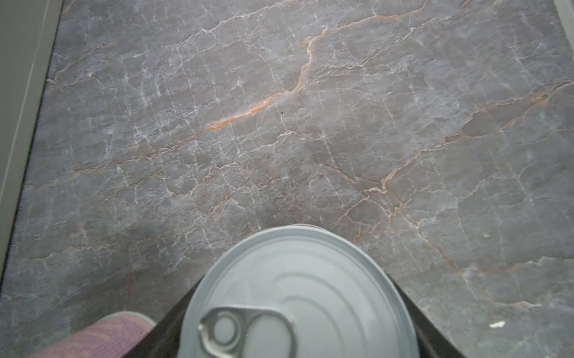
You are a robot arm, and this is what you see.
Quick one: depth of pixel (x=356, y=185)?
1. 2.5 in
2. 1.1 in
3. 0.5 in
4. 5.5 in

4.

What is the distance between the camera and pixel (x=289, y=87)?
1. 6.2 in
2. 4.1 in
3. 2.6 in
4. 9.6 in

1.

Calculate the distance from pixel (x=356, y=185) to pixel (x=129, y=254).
1. 6.5 in
2. 10.0 in

1.

Find the depth of pixel (x=461, y=328).
1. 2.4 in
2. 4.6 in

2.

How much distance separates the camera from pixel (x=444, y=214)?
1. 2.5 in
2. 5.1 in

2.

How far back from the lens is pixel (x=482, y=72)?
1. 5.8 in
2. 9.5 in

1.

What is the Euclidean distance between pixel (x=289, y=87) and pixel (x=67, y=305)?
1. 8.4 in
2. 3.9 in
3. 18.1 in
4. 1.8 in

1.

Depth estimate for pixel (x=67, y=305), please.
1. 5.5 in
2. 10.4 in

1.

